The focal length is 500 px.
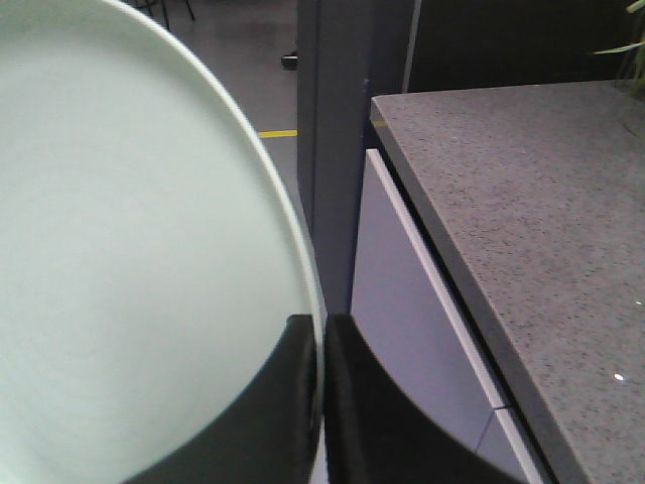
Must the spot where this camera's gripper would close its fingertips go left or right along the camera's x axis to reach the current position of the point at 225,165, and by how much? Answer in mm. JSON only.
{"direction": "left", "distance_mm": 25}

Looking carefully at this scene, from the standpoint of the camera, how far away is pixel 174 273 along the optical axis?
145 mm

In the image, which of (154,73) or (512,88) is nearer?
(154,73)

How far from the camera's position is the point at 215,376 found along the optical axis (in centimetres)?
14.3

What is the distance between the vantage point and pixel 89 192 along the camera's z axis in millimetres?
150

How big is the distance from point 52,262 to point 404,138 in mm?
558

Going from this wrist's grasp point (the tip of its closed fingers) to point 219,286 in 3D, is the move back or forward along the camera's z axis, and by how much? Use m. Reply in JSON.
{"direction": "forward", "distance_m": 0.021}

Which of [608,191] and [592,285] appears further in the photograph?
[608,191]

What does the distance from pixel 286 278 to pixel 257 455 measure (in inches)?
2.81

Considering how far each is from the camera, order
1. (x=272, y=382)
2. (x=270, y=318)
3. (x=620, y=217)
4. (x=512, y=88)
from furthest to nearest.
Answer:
(x=512, y=88) → (x=620, y=217) → (x=270, y=318) → (x=272, y=382)

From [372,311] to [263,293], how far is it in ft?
2.383

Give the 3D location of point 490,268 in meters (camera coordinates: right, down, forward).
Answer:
(0.162, 0.041, 0.468)

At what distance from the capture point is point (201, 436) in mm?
68

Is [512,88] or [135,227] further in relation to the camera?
[512,88]

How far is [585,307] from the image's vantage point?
431 millimetres

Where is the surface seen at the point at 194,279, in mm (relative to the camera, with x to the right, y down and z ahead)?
(-36, 16, 144)

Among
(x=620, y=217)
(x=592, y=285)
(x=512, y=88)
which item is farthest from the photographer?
(x=512, y=88)

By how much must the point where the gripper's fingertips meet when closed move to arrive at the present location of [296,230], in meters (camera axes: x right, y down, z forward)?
(-0.005, -0.029, 0.001)

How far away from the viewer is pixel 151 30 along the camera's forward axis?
123 millimetres

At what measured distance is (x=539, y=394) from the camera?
36.8cm

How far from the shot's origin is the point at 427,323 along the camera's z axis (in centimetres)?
57.4

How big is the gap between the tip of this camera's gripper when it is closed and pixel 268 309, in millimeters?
22

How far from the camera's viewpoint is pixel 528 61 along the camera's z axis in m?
0.850

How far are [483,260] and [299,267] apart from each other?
15.19 inches

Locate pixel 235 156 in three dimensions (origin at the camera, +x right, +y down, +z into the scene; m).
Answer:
(-0.022, -0.018, 0.133)

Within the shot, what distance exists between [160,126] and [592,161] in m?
0.612

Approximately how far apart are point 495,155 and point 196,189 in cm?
55.7
